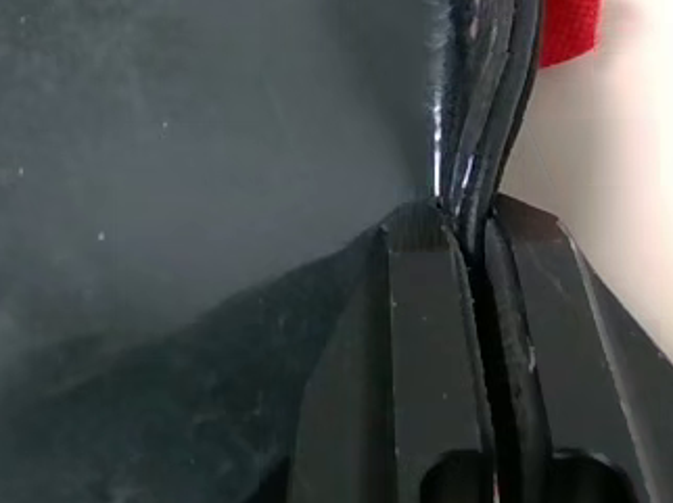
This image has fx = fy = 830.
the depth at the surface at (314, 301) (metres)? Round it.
0.10 m.
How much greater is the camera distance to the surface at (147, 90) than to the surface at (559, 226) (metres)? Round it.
0.03 m.
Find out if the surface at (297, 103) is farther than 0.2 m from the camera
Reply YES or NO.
NO.
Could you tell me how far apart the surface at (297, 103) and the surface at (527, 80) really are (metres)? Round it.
0.03 m.
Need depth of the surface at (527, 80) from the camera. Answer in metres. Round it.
0.09 m.
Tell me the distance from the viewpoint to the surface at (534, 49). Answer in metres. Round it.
0.09 m.
